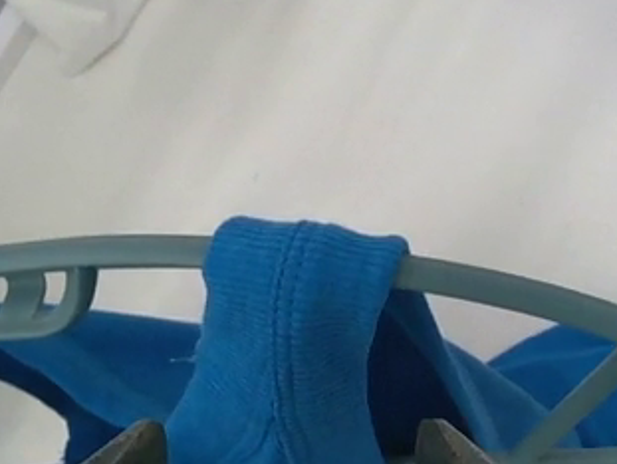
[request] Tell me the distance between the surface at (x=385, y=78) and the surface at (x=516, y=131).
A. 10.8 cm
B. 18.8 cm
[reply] A
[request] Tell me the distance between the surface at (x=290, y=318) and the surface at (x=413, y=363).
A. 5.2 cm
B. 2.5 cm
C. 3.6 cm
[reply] A
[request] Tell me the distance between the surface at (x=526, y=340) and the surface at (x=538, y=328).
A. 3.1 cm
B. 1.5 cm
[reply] B
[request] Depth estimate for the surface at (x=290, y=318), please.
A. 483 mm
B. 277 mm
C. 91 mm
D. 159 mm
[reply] D
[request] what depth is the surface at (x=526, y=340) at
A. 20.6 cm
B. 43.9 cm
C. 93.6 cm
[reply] B
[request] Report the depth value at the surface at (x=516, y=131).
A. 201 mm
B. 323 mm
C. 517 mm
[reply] C
